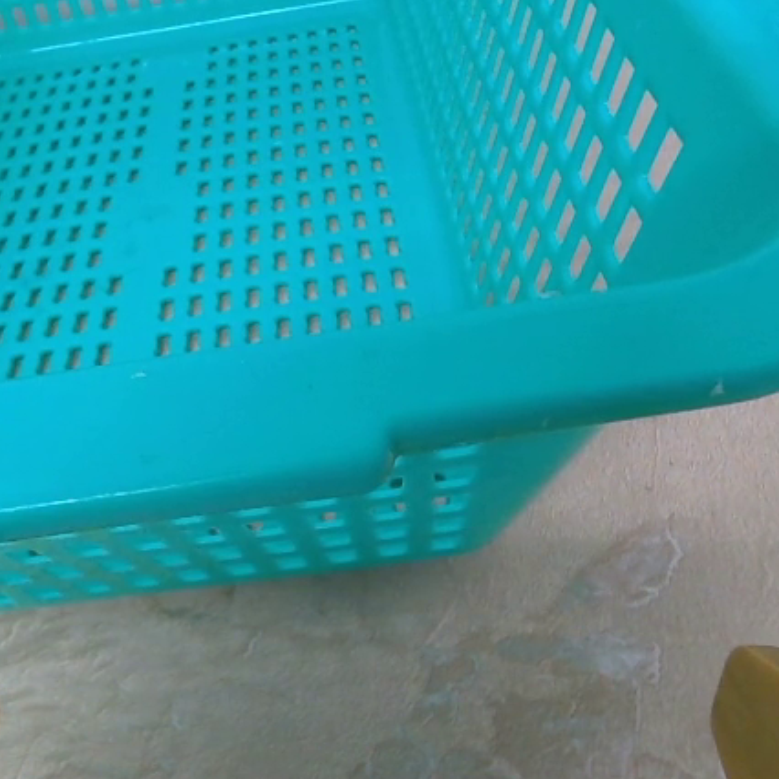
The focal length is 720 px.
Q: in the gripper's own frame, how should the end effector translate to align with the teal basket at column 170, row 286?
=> left by 6.0 centimeters, then up by 0.6 centimeters
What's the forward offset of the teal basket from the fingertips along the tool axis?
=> 15.9 centimeters
